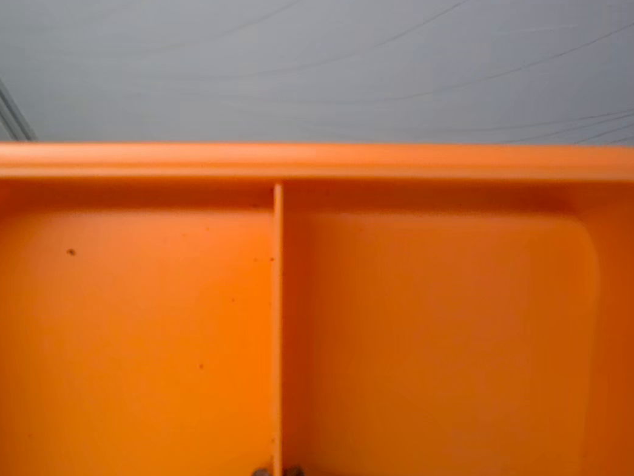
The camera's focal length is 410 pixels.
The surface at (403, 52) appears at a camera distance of 59 cm.
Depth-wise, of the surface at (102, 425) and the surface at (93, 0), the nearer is the surface at (102, 425).
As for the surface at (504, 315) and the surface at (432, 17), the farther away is the surface at (432, 17).
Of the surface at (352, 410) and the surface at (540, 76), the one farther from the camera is the surface at (540, 76).
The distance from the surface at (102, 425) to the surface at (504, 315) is 10 cm.
